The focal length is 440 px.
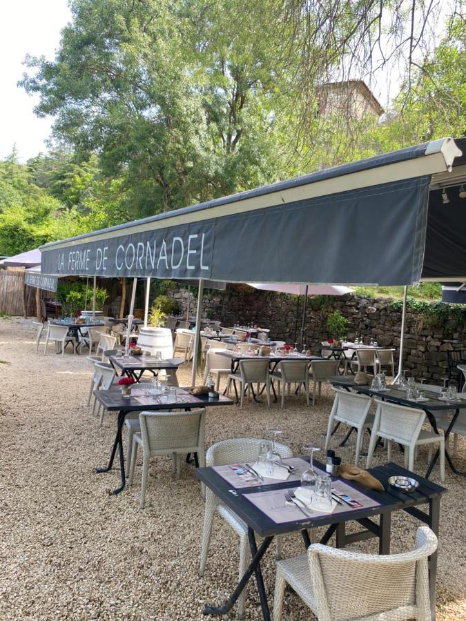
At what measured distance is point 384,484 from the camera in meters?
2.46

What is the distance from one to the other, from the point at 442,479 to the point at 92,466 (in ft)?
11.0

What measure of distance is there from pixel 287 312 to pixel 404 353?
4.25 metres

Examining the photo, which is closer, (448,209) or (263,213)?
(263,213)

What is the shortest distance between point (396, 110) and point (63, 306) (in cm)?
1336

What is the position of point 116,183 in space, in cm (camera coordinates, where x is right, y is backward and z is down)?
(-433, -1630, -470)

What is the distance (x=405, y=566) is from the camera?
66.7 inches

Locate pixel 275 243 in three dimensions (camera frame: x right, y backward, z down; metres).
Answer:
(0.23, -2.35, -0.36)

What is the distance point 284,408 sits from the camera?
6.95 meters

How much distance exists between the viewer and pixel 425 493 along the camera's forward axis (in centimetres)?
230

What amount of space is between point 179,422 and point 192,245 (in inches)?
54.7

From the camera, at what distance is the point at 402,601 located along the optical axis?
67.2 inches

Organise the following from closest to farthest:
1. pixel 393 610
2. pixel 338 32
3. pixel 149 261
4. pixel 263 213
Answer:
1. pixel 393 610
2. pixel 263 213
3. pixel 338 32
4. pixel 149 261

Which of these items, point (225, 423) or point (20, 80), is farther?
point (20, 80)

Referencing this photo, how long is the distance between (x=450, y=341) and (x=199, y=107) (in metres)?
9.79

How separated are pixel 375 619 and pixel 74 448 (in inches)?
141

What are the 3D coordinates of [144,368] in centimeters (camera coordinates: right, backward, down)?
(-110, -546, 73)

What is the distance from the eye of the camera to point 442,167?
5.24 ft

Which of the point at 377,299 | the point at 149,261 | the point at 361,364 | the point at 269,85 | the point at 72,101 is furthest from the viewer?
the point at 72,101

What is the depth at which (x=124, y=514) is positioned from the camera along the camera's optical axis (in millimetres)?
3230

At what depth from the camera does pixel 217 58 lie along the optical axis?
945 cm

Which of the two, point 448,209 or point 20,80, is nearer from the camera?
point 448,209

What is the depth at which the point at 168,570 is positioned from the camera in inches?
102
